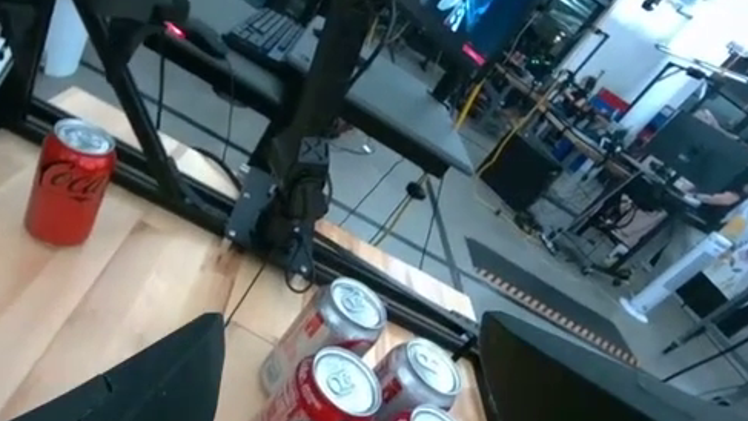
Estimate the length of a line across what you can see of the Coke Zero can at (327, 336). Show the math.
Actual size ≈ 12.8 cm
Edges: (270, 394), (372, 292)
Apparent size = sqrt((372 - 270)^2 + (394 - 292)^2) = 144 px
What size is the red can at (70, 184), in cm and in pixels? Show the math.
Actual size ≈ 12.7 cm
Edges: (55, 245), (86, 123)
Apparent size = sqrt((86 - 55)^2 + (245 - 123)^2) = 126 px
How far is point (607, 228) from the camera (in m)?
4.412
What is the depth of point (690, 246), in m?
3.969
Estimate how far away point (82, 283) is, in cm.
49.3
